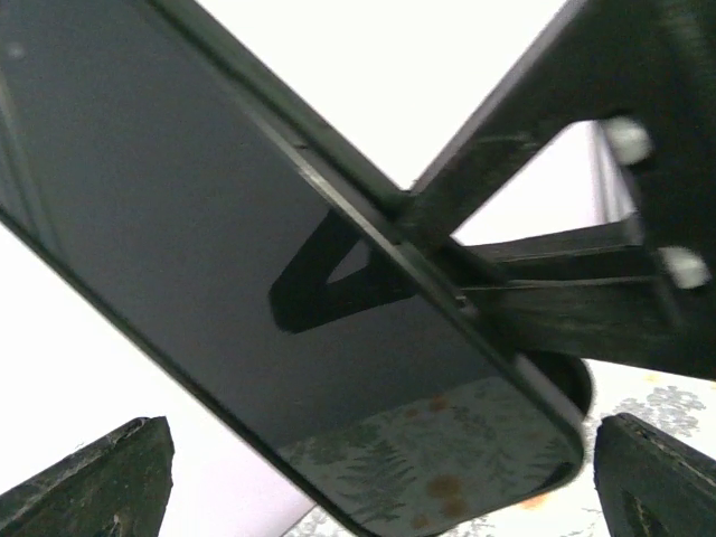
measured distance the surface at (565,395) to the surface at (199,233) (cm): 8
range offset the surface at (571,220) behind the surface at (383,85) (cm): 22
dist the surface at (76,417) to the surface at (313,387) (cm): 35
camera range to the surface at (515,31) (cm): 53
